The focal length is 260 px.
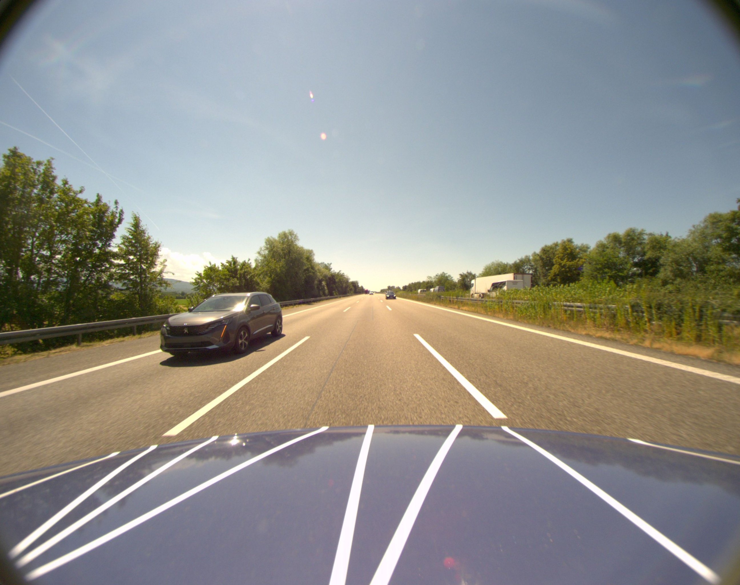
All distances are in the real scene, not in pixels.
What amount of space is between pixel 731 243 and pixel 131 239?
45.0m

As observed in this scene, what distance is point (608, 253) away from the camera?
104 feet

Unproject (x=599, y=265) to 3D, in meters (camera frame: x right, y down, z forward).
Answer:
(28.16, -3.72, 32.04)

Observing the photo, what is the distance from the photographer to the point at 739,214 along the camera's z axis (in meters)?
21.0

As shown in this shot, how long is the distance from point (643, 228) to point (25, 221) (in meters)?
54.0

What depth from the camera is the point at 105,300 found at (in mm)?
12619

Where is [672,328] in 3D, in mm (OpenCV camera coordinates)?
(7916, 854, 6834)

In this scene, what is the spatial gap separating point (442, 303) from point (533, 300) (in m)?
13.2

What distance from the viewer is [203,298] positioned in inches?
892

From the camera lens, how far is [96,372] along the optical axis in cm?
605

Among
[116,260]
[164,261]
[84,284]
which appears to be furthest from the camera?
[164,261]

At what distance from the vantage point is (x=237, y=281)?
26958mm

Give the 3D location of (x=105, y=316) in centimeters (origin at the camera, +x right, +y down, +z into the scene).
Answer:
(-1284, 102, 1256)

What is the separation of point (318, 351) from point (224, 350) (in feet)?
7.63

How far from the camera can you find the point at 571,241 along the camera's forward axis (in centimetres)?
4460

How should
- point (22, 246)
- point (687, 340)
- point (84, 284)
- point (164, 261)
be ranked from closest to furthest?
point (687, 340) → point (22, 246) → point (84, 284) → point (164, 261)

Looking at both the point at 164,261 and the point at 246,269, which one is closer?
the point at 164,261

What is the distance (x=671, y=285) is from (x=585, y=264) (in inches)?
582

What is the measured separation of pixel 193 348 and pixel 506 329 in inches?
397

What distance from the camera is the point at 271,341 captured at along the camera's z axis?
925cm

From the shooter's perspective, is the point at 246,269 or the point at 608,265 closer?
the point at 246,269

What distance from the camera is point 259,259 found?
39851mm

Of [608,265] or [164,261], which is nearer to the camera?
[164,261]
